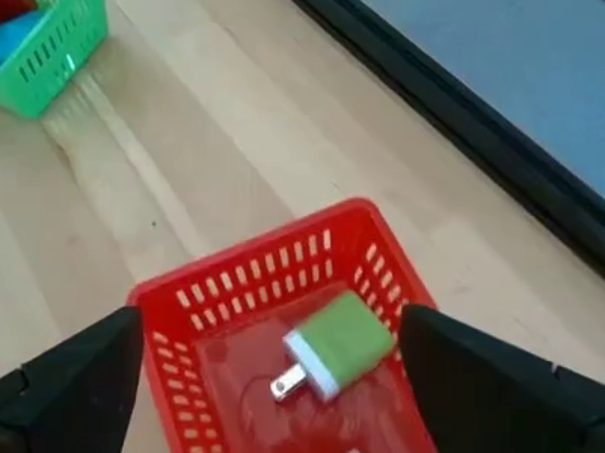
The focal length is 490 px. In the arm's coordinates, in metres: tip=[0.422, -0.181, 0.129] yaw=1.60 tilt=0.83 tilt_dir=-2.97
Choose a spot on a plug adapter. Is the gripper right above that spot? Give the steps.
Plug adapter: at (335, 346)
Where the gripper would land: (298, 411)
Gap right in the picture ~ 0.018 m
Gap up in the picture ~ 0.022 m
Picture right, in the arm's axes = (cos(yaw), sin(yaw)) = (cos(1.60), sin(1.60)) = (-0.029, 1.000)
Picture up, in the arm's axes = (-sin(yaw), cos(yaw)) = (-1.000, -0.029)
Move = gap right * picture right + gap up * picture up = 0.018 * (-0.029, 1.000) + 0.022 * (-1.000, -0.029) = (-0.023, 0.017) m
New position = tip + move = (0.422, -0.181) + (-0.023, 0.017) = (0.399, -0.164) m
Distance to move = sqrt((-0.023)**2 + 0.017**2) = 0.029 m
Lined up (within 0.02 m)? 0.029 >= 0.02, so no
